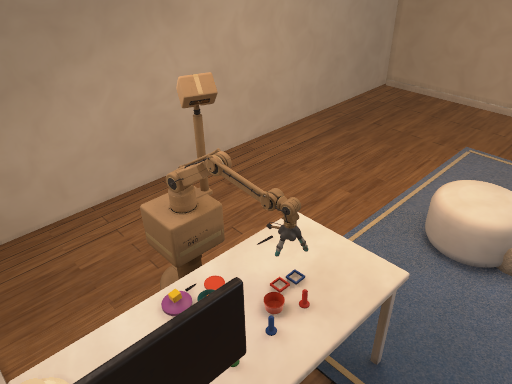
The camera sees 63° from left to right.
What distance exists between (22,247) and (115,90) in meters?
1.564

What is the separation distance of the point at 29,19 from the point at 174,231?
6.864 feet

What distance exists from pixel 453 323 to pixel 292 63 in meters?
3.583

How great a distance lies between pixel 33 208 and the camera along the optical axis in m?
3.618

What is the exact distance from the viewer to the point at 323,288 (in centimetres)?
204.1

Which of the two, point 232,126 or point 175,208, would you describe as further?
point 232,126

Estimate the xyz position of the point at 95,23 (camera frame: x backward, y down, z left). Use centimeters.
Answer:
(-338.6, -137.1, 130.6)

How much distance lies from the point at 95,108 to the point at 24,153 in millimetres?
689

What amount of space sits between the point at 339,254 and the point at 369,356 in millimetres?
759

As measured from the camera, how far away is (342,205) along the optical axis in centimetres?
394.5

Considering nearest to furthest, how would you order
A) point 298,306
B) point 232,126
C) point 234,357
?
point 234,357, point 298,306, point 232,126

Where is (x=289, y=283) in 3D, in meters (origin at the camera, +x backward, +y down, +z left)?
(-2.045, 0.450, -0.165)

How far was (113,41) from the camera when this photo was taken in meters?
3.543

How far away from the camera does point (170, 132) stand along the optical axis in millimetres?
4311

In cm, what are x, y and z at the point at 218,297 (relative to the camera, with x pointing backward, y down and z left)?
(-123.5, 31.3, 11.1)

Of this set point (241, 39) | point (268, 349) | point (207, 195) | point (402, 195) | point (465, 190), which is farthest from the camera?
point (241, 39)

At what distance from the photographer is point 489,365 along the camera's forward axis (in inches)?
97.03

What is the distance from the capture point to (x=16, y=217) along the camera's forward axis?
3.546m

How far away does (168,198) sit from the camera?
2.464m

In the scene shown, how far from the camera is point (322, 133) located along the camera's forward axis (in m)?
5.322

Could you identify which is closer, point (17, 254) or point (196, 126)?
point (196, 126)

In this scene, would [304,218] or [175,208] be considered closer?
[175,208]

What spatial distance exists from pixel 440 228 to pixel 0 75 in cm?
349.2
